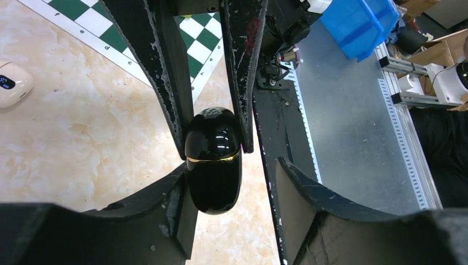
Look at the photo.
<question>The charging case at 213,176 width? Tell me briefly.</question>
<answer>Somewhere near 0.9 inches.</answer>
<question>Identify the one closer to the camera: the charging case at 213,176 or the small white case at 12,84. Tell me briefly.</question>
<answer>The charging case is closer.</answer>
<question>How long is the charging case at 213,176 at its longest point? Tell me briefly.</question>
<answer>I make the charging case at 213,176 about 1.8 inches.</answer>
